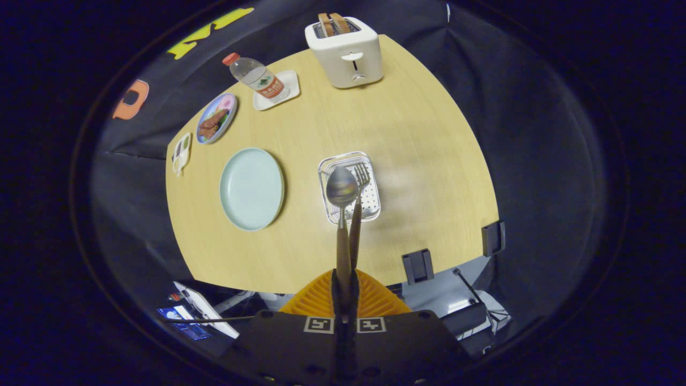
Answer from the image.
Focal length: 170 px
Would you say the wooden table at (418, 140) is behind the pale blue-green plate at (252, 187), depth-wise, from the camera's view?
no
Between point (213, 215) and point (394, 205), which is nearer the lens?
point (394, 205)
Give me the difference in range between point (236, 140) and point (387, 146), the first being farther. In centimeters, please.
5.6 centimetres
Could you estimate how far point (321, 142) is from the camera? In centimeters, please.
33.6 centimetres
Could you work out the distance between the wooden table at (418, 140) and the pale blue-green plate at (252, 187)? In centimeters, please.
38.3 centimetres
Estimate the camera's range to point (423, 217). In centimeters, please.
30.8 centimetres
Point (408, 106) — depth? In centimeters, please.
30.7 centimetres
